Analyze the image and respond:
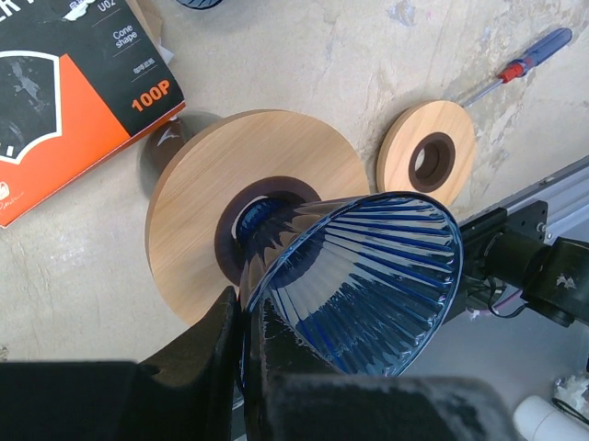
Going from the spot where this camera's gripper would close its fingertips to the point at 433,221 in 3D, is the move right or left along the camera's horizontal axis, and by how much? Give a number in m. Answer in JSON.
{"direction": "right", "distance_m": 0.071}

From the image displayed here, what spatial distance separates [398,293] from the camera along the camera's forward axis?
0.586ft

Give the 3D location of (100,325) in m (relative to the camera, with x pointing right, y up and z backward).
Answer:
(-0.160, -0.087, -0.314)

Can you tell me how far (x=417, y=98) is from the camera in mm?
395

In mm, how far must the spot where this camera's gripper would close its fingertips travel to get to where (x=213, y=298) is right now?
50

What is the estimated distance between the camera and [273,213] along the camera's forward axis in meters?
0.181

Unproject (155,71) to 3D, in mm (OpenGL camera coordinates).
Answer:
(-80, 86, -223)

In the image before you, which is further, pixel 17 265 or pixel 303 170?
pixel 17 265

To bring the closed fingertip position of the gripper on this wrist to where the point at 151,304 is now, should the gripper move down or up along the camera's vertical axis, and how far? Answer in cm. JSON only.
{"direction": "down", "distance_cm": 4.6}

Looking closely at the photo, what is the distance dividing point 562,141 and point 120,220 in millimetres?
555

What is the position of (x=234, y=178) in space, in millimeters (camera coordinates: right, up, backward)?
(-27, 18, -174)

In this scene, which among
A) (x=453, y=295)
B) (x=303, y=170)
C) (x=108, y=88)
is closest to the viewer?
(x=453, y=295)

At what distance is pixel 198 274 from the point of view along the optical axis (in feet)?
0.597

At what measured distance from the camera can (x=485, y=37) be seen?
41.1cm

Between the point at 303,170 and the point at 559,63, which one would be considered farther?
the point at 559,63

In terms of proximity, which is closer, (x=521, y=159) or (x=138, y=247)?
(x=138, y=247)

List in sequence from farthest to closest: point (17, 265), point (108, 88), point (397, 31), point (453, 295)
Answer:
point (397, 31) > point (17, 265) > point (108, 88) > point (453, 295)

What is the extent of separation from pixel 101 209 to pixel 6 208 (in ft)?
0.261

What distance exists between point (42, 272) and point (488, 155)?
471 mm

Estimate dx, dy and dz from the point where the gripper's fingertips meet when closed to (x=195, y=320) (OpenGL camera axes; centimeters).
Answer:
(-3.2, -2.3, -4.2)

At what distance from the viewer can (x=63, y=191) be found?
269mm

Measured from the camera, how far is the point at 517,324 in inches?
25.13

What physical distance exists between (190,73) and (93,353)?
240mm

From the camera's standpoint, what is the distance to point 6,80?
0.626ft

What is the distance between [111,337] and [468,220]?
42.2cm

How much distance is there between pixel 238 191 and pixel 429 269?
0.088 m

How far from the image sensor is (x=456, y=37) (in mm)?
393
